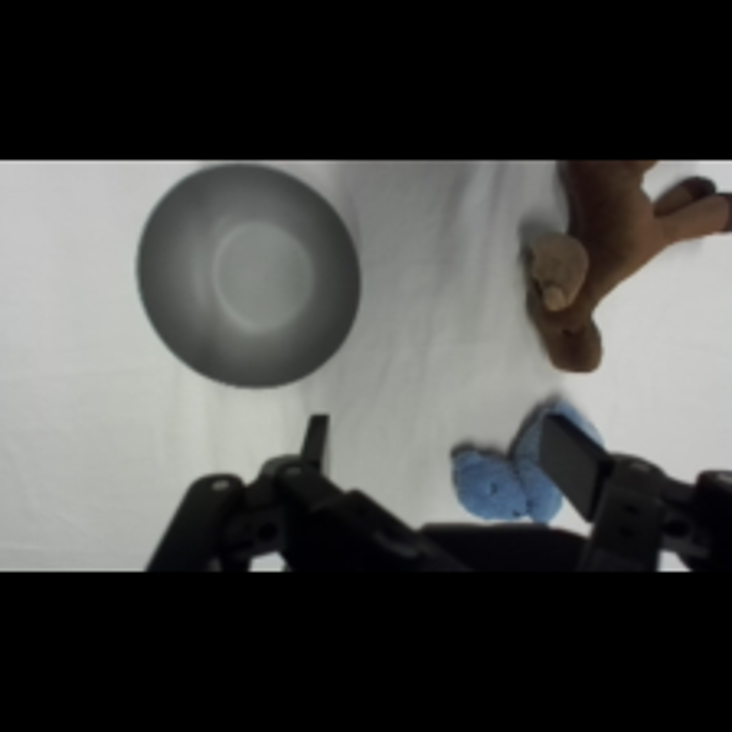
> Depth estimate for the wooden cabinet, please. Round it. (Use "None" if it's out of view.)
None
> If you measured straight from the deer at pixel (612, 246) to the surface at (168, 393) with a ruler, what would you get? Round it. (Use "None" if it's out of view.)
17 in
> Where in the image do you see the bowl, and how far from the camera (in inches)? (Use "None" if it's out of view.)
(249, 272), 14 in
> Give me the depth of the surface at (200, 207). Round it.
13 in
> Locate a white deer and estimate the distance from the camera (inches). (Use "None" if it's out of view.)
None
